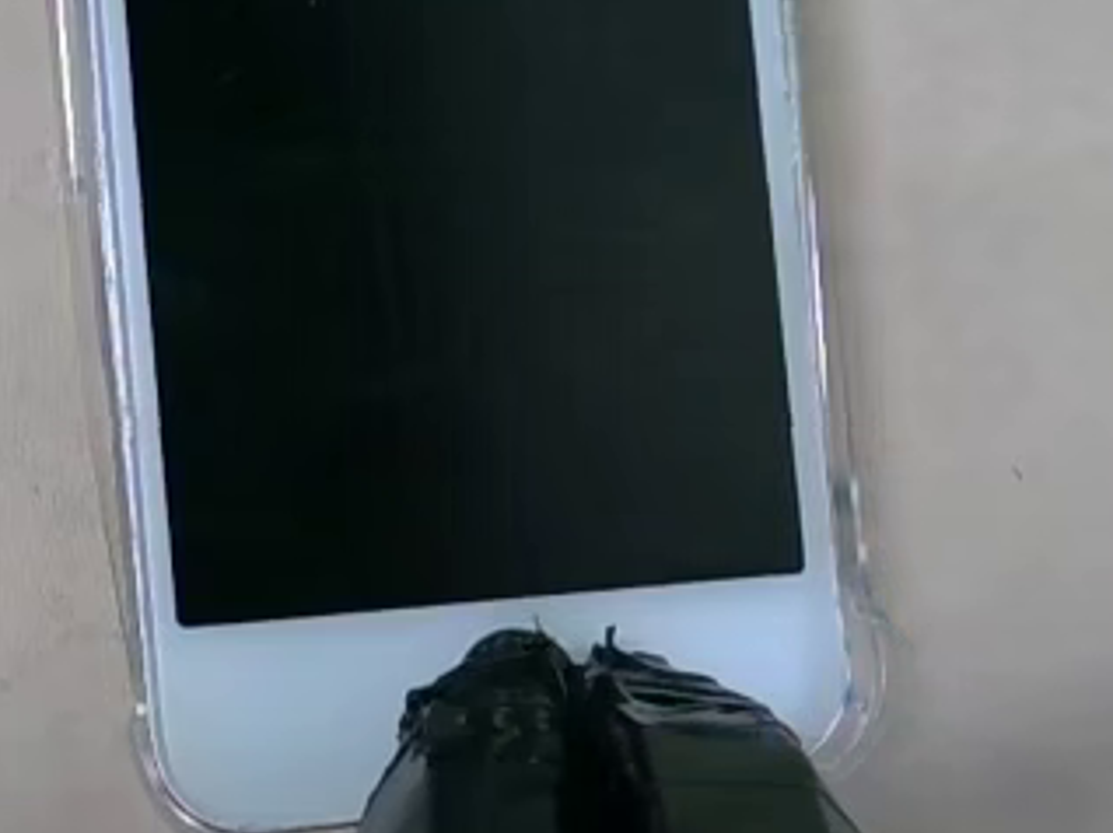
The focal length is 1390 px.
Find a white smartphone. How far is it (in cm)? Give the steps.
Pixel: (442, 190)
Edges: (100, 308), (809, 224)
Size in the image = √((809 - 100)² + (308 - 224)²) = 714 px
Real size ≈ 5.9 cm
Distance from the camera = focal length · real size / size in the image = 1390 · 5.9 / 714 = 11.5 cm
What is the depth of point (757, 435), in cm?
11.5
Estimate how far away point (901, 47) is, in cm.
11.6
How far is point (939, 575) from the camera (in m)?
0.117
